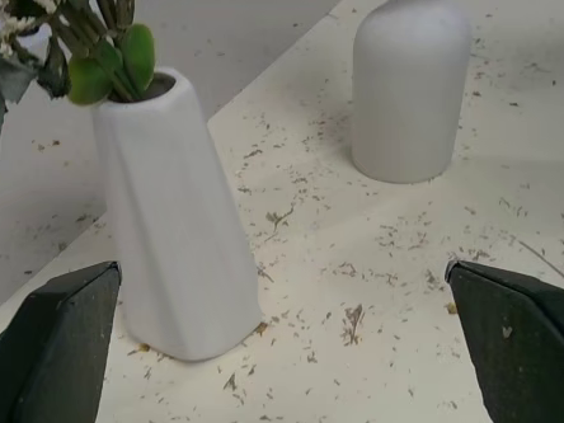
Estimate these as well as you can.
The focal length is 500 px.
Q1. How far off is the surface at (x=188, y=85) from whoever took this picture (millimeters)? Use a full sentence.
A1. From the lens, the surface at (x=188, y=85) is about 203 mm away.

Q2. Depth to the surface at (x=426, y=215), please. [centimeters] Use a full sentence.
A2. From the viewpoint of this photo, the surface at (x=426, y=215) is 35 cm away.

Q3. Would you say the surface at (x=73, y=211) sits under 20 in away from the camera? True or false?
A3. True.

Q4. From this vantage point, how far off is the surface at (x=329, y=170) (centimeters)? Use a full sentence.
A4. Seen from the camera, the surface at (x=329, y=170) lies at a depth of 40 cm.

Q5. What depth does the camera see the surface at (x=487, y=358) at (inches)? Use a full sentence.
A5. The surface at (x=487, y=358) appears at a camera distance of 4 in.

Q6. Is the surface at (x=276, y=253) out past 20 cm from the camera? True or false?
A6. True.

